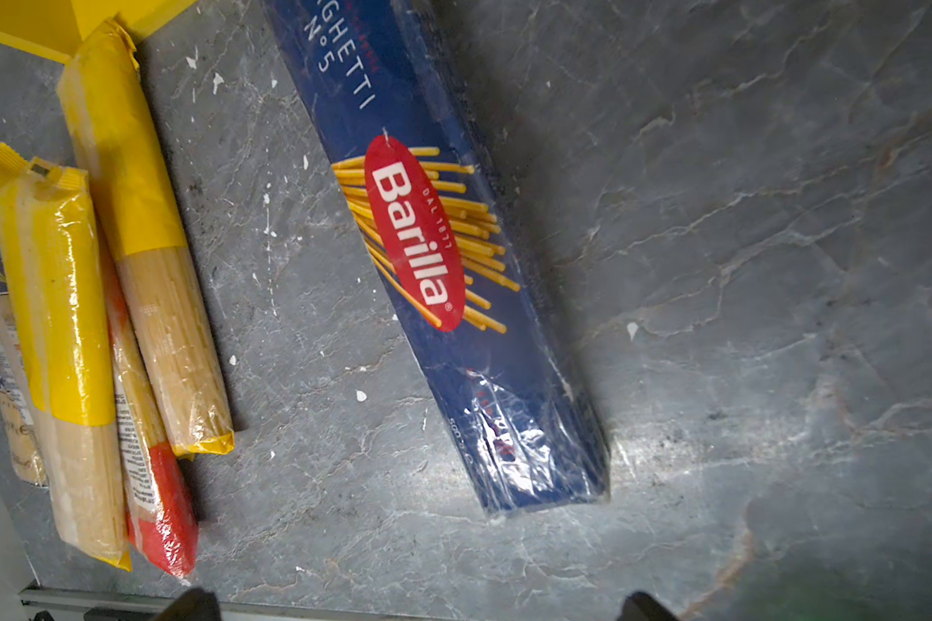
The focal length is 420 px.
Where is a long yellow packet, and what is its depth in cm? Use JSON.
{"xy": [43, 210], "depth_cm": 24.8}
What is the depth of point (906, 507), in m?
0.164
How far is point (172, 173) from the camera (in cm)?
29.5
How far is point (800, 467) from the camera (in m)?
0.176
